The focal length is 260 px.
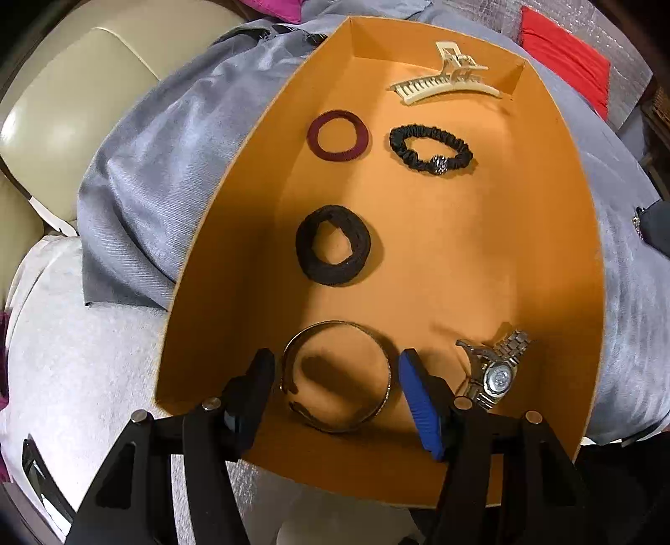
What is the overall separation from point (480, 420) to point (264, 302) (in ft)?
0.404

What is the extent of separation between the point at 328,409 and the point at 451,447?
0.257 ft

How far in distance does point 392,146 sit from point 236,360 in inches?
6.77

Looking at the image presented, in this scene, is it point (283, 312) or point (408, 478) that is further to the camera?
point (283, 312)

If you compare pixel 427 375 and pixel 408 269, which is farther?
pixel 408 269

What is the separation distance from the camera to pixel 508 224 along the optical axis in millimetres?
142

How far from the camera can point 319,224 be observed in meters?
0.150

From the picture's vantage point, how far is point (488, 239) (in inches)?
5.55

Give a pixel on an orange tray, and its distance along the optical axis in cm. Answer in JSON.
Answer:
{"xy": [235, 201], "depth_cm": 11.6}

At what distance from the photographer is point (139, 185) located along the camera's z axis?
0.569ft

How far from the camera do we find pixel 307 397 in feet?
0.428

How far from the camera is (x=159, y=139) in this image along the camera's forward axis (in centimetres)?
19.0

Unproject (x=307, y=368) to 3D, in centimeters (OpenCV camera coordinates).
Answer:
(-1.4, 4.4, 13.4)

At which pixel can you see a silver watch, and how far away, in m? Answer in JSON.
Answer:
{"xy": [494, 369], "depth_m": 0.118}

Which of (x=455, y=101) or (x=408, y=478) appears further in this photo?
(x=455, y=101)

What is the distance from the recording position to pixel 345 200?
0.156m

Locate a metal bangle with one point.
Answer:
(337,377)

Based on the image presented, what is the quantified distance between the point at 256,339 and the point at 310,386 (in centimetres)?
4.1

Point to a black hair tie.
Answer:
[332, 250]

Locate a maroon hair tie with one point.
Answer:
(338, 135)

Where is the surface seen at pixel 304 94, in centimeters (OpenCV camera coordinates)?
(-2.1, -13.8, 14.5)

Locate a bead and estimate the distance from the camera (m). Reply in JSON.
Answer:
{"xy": [430, 149], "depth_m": 0.160}

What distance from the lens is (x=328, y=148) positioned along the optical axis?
0.553ft
